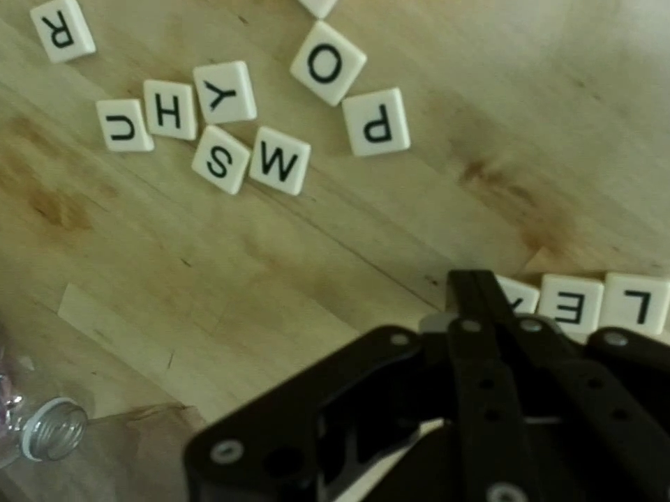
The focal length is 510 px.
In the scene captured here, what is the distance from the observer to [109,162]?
20.8 cm

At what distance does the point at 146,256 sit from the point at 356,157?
10.5 centimetres

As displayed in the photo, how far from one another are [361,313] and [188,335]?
84mm

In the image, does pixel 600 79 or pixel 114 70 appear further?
pixel 114 70

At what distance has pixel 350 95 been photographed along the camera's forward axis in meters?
0.163

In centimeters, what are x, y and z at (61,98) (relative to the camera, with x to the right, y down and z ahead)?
(-10.3, -5.8, 20.4)

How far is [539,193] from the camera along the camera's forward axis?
0.505 feet

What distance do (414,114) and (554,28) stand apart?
4.6cm

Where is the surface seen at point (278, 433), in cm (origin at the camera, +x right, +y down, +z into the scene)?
(-1.0, 3.2, 9.1)

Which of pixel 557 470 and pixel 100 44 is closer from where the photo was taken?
pixel 557 470

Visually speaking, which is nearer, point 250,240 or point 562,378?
point 562,378

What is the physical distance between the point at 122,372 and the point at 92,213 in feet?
0.267

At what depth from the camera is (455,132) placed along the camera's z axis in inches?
6.13

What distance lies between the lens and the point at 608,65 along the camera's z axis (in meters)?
0.134

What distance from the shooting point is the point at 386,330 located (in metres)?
0.120

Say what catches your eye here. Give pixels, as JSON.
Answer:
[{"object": "partly hidden letter", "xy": [518, 293]}]

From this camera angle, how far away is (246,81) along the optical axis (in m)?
0.171

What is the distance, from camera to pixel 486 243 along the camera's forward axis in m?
0.166
